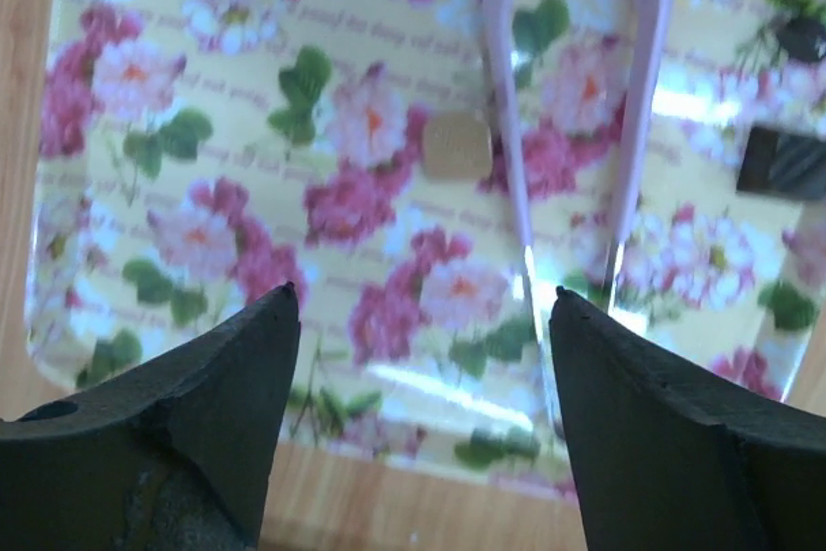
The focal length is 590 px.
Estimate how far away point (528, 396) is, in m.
0.243
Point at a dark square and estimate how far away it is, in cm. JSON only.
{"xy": [785, 169], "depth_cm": 21.1}
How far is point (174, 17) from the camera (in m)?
0.216
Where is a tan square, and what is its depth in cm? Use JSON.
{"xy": [456, 132], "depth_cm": 22.0}
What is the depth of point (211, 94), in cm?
22.1
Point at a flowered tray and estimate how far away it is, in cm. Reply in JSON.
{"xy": [264, 33], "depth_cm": 21.6}
